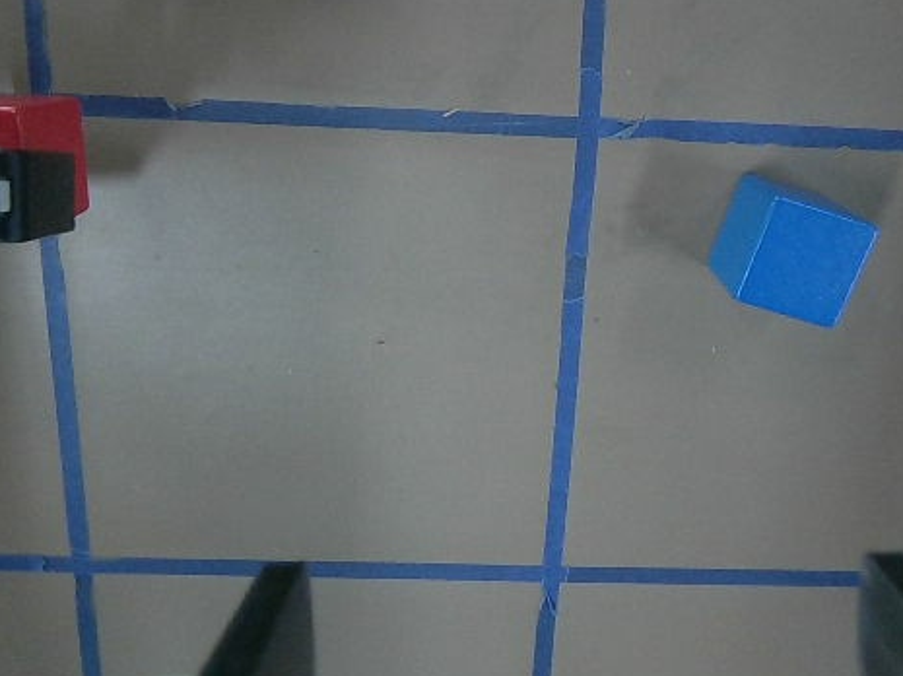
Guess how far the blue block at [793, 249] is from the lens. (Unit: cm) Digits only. 38.2
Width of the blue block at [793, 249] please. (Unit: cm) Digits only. 6.7
